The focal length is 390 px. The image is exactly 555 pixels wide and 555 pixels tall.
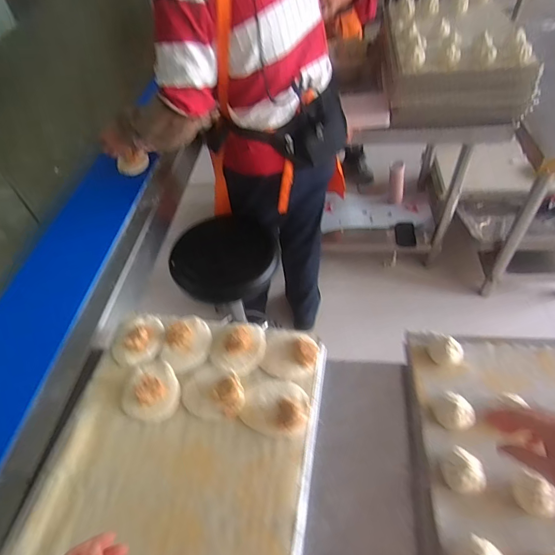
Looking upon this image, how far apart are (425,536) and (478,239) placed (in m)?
1.413

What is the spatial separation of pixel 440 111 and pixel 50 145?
2.031 metres

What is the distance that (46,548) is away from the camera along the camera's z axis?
52.1cm

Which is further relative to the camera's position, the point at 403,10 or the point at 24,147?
the point at 24,147

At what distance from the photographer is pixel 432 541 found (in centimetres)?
55.7

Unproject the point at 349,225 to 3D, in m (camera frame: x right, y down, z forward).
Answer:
(0.346, -0.247, 1.857)

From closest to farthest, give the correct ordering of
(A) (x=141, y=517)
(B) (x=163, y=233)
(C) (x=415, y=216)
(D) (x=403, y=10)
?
(A) (x=141, y=517), (B) (x=163, y=233), (D) (x=403, y=10), (C) (x=415, y=216)

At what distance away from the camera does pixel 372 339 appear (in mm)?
1774

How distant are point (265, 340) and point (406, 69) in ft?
3.150

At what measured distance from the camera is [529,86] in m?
1.122

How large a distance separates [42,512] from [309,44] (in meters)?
0.992

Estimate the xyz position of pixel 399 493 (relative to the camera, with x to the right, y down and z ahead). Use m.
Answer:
(0.189, 0.335, 0.606)

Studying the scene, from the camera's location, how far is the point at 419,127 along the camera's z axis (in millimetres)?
1293

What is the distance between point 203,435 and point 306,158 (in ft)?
2.246

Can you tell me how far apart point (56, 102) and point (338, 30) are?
1.521m

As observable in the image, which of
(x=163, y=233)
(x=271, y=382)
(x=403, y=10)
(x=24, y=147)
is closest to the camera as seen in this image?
(x=271, y=382)

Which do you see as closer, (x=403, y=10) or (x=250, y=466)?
(x=250, y=466)

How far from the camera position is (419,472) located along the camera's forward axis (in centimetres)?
61.0

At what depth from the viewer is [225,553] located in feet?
1.707

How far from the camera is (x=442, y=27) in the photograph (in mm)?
1212

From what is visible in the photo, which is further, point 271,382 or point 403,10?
point 403,10

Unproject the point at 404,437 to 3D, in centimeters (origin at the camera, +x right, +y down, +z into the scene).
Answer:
(21.6, 27.3, 66.8)

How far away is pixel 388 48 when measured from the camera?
49.49 inches
